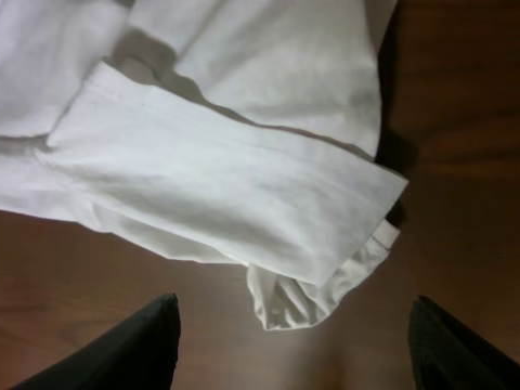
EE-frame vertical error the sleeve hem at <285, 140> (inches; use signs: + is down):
-0.6
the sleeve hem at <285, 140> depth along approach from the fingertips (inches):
4.8
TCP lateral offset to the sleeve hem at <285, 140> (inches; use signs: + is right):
-0.2
